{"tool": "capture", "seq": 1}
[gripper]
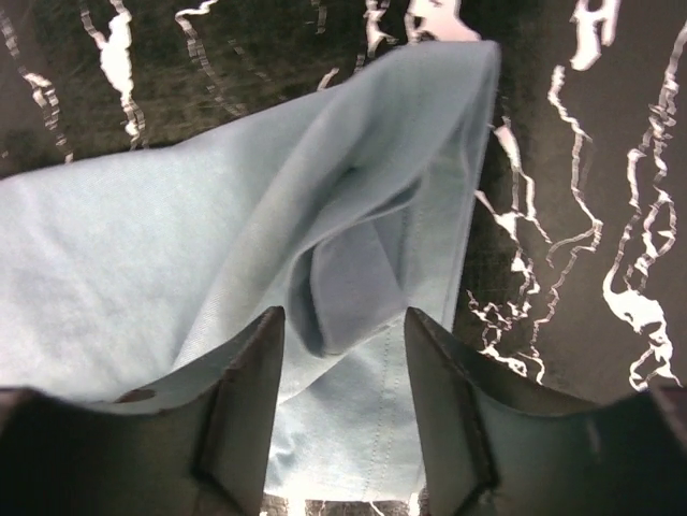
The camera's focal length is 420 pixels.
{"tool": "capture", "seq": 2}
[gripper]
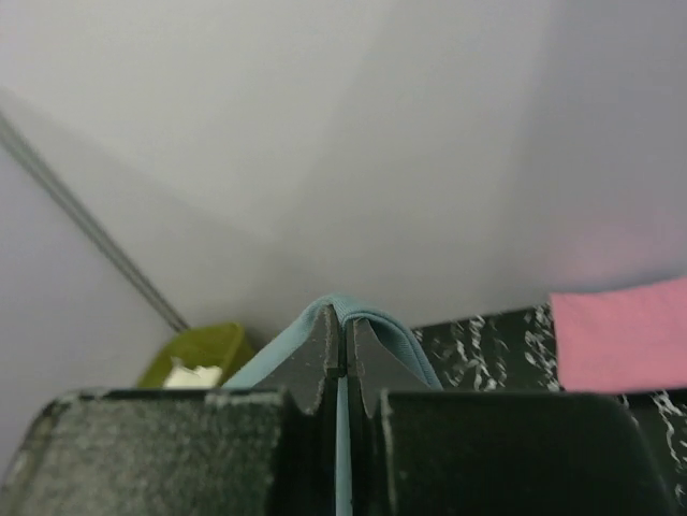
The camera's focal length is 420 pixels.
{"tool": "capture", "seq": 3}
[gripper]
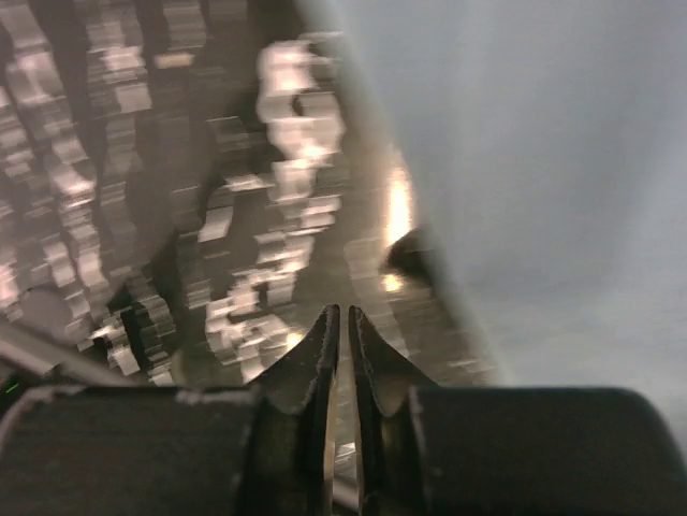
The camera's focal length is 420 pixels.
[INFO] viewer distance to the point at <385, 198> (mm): 153
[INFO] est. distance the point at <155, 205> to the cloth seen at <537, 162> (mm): 177
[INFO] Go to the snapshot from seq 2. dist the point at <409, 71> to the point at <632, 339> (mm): 569
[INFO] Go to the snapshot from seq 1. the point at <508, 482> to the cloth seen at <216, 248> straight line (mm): 152
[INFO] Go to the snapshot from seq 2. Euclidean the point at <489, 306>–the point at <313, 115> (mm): 543
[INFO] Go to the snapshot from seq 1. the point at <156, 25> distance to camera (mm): 159
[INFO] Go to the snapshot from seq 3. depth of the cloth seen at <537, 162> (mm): 126
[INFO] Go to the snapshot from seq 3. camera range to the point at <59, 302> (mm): 299
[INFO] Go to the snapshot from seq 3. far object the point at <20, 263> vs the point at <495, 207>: point at <20, 263>
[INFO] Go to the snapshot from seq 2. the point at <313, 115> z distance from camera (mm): 713
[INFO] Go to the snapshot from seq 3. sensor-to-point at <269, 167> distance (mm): 171
